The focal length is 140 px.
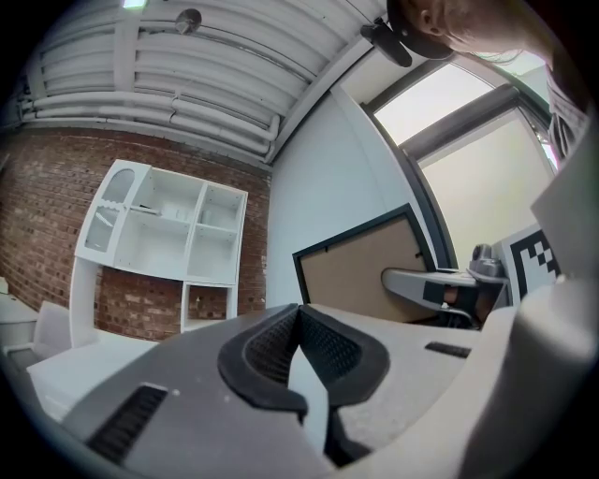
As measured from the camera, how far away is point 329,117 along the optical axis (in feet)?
2.88

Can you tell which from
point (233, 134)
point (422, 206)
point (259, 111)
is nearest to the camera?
point (422, 206)

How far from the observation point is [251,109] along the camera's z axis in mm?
1144

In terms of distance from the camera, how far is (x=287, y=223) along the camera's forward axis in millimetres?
1073

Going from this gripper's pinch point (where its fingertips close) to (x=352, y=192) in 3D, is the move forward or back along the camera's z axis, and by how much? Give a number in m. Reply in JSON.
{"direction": "forward", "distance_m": 0.517}

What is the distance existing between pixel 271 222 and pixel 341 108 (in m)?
1.10

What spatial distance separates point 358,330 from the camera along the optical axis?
0.07 meters

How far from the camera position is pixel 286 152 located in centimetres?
141.5

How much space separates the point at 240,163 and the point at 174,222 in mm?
1067

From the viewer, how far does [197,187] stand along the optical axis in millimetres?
826

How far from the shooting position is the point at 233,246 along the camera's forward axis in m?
0.90

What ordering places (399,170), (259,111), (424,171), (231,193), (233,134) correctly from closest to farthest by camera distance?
(399,170)
(424,171)
(231,193)
(233,134)
(259,111)

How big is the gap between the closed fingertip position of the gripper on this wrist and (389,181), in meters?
0.55

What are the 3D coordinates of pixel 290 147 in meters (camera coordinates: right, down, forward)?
(-0.101, -0.976, 1.362)

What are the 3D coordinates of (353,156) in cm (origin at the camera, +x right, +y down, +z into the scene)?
(27.6, -42.2, 64.6)

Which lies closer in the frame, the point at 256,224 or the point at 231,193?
the point at 231,193

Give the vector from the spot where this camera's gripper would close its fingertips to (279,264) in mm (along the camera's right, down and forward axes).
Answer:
(-168, 152, 960)

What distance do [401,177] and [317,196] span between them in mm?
492

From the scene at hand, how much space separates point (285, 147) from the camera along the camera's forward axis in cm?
147.8

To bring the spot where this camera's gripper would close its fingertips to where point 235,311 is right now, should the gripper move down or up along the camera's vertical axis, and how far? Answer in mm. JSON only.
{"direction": "down", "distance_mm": 378}

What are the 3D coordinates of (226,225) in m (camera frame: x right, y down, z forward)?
(-0.593, -0.096, 1.052)

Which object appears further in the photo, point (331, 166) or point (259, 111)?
point (259, 111)

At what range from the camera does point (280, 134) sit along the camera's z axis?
1.32 m

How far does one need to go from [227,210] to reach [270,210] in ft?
1.48

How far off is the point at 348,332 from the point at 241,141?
1.55 metres

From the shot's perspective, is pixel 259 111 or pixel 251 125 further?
pixel 259 111

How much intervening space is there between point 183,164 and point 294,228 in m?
1.22
